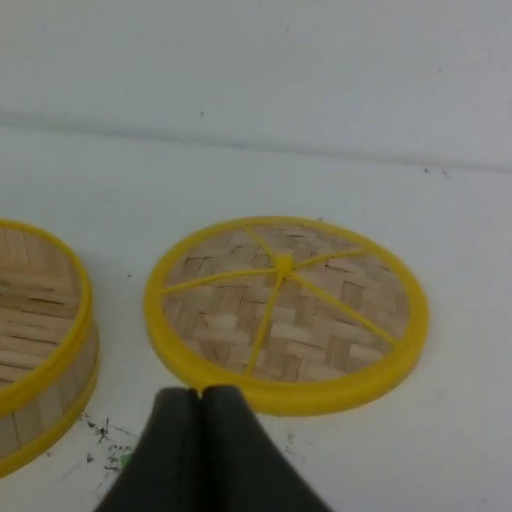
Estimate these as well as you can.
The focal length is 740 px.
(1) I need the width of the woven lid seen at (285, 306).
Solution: 206 mm
